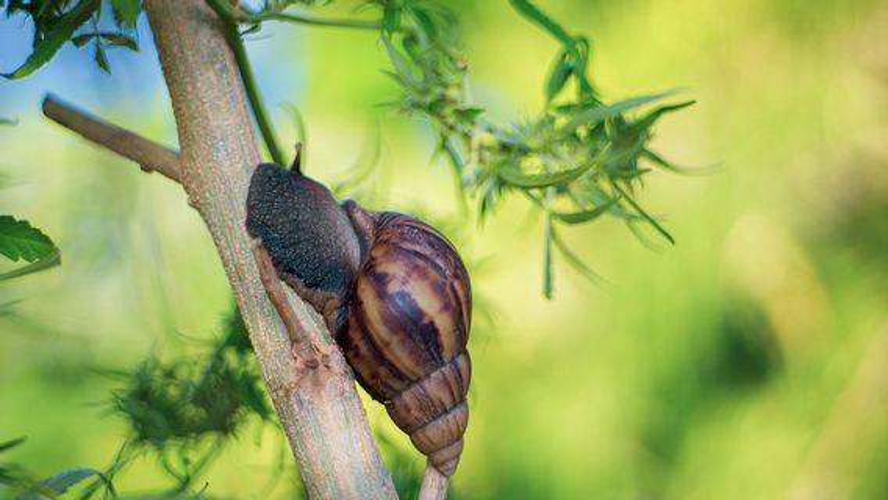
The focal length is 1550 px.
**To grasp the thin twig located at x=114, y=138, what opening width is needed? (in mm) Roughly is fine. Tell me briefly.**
For the thin twig located at x=114, y=138, the width is 7 millimetres.

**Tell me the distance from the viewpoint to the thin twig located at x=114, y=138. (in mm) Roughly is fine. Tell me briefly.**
The camera sees the thin twig located at x=114, y=138 at a depth of 433 millimetres.

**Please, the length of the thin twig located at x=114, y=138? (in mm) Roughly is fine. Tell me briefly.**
The overall length of the thin twig located at x=114, y=138 works out to 42 millimetres.

